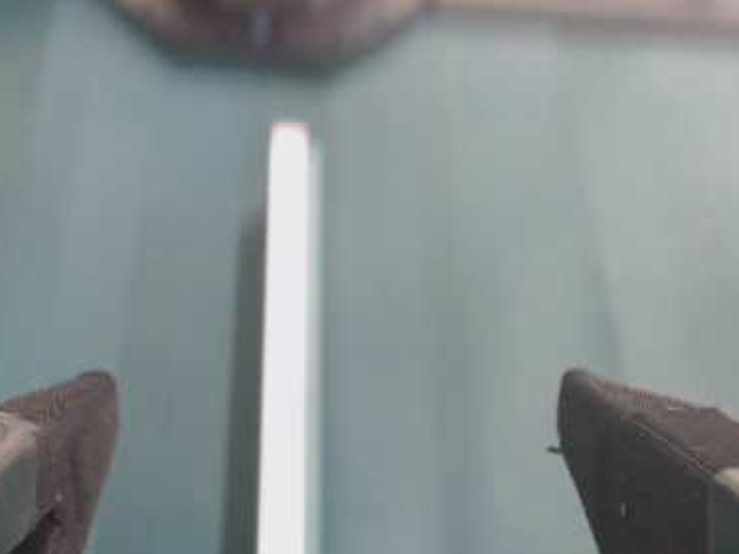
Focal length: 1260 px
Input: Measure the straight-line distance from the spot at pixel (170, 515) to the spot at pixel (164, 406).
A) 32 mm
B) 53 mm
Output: B
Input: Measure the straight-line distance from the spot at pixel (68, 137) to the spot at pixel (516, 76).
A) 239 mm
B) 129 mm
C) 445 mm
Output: A
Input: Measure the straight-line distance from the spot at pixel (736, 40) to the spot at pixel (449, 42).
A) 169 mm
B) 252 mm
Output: A
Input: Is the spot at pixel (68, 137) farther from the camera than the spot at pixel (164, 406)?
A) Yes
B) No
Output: A
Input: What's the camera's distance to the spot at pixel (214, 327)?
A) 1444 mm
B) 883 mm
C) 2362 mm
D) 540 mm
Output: D
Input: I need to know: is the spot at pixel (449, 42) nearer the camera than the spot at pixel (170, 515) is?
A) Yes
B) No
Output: B
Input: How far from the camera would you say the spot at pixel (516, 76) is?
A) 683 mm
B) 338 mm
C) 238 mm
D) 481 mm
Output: A
